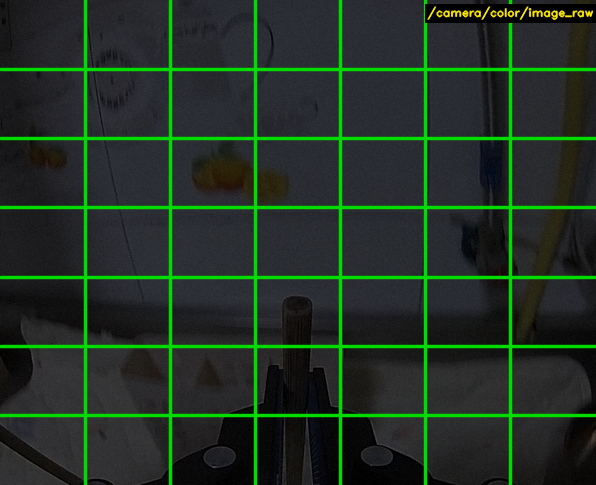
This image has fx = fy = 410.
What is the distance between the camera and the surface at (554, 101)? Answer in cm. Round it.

It's roughly 30 cm from the lens.

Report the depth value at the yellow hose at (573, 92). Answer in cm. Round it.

The yellow hose at (573, 92) sits about 25 cm away.

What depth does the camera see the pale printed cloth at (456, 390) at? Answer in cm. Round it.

It's 40 cm away.

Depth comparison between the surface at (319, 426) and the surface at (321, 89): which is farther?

Probably the surface at (321, 89).

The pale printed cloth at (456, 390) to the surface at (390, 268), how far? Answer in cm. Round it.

Roughly 16 cm.

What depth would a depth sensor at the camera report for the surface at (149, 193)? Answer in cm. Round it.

Around 42 cm.

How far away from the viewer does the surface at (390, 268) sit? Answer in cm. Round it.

It's roughly 41 cm from the lens.

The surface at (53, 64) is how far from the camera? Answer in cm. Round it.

It's about 36 cm away.

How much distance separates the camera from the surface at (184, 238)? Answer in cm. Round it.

Somewhere near 43 cm.

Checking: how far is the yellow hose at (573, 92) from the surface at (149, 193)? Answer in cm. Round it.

I get 42 cm.

